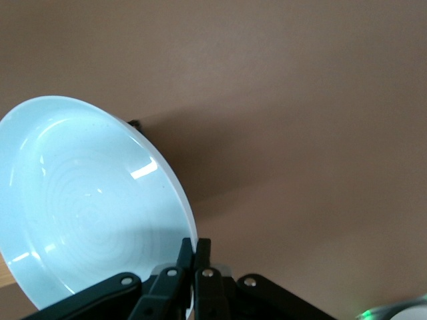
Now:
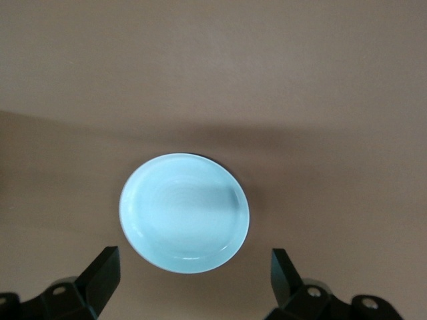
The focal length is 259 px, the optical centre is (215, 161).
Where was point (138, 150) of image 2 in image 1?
[276, 94]
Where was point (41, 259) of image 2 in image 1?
[224, 220]
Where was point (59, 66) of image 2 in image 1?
[195, 56]
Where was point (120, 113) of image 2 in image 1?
[253, 71]
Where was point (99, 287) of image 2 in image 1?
on the gripper
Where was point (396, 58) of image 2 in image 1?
out of view
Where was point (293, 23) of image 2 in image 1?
out of view
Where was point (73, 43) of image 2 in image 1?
[200, 33]
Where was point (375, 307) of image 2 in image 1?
on the gripper
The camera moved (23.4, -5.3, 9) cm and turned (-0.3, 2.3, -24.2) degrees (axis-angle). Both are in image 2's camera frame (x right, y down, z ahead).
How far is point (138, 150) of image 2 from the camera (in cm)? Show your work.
In image 1: (276, 94)
Lens distortion: small
Without the rotation = (276, 94) rotated by (0.3, -2.3, 24.2) degrees = (288, 122)
Shift in x = 288 − 138 = 150 px
Pixels from centre = 288 − 215 = 73 px
Depth = (focal length × move right − pixels from centre × move ahead) / shift = (259 × 23.4 − 73 × 9) / 150 = (6060.6 − 657) / 150 = 5403.6 / 150 = 36.0 cm
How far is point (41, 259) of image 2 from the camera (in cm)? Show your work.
In image 1: (224, 220)
Lens distortion: small
Without the rotation = (224, 220) rotated by (0.3, -2.3, 24.2) degrees = (189, 215)
Shift in x = 189 − 41 = 148 px
Pixels from centre = 189 − 215 = -26 px
Depth = (focal length × move right − pixels from centre × move ahead) / shift = (259 × 23.4 − (-26) × 9) / 148 = (6060.6 − (-234)) / 148 = 6294.6 / 148 = 42.5 cm
